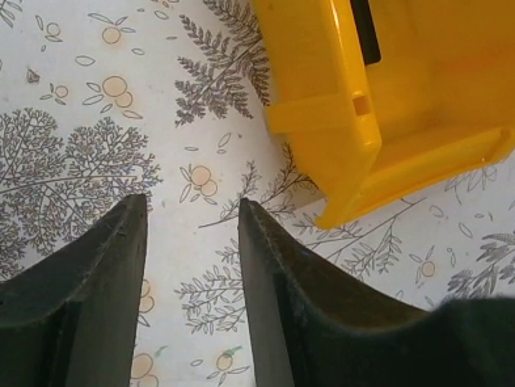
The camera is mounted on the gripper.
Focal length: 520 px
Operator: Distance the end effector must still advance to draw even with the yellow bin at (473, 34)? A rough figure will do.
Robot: About 13 centimeters along the axis.
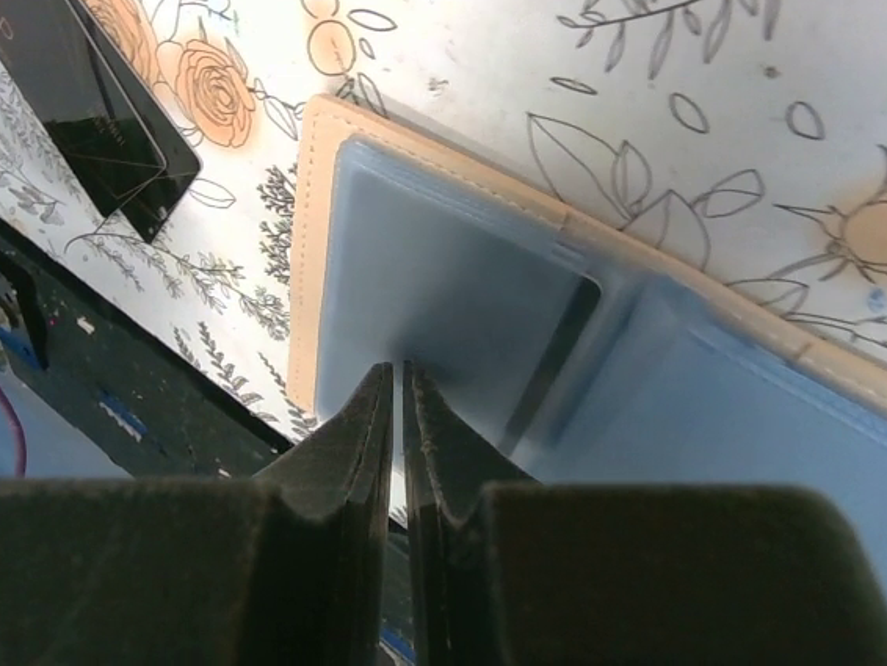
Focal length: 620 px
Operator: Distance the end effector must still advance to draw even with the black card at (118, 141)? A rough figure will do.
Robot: About 7 centimeters along the axis.
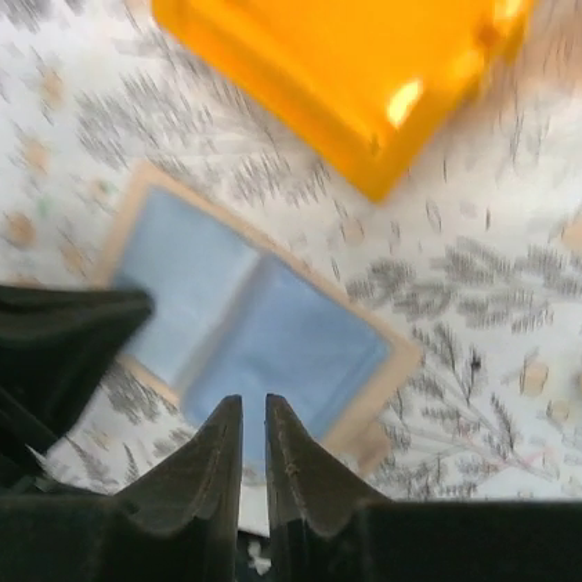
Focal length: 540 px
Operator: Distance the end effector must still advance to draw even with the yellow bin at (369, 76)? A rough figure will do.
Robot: About 14 centimeters along the axis.
